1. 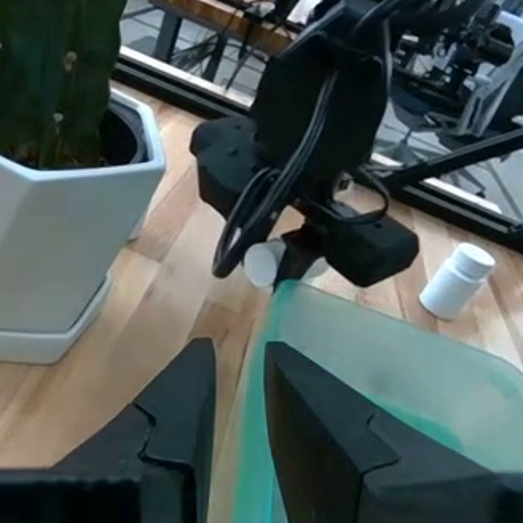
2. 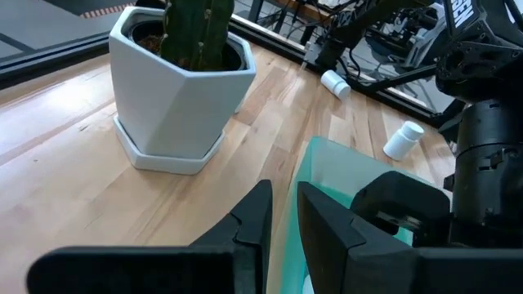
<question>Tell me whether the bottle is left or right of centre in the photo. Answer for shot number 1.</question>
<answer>Right</answer>
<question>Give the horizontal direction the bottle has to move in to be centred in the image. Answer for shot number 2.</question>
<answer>Left</answer>
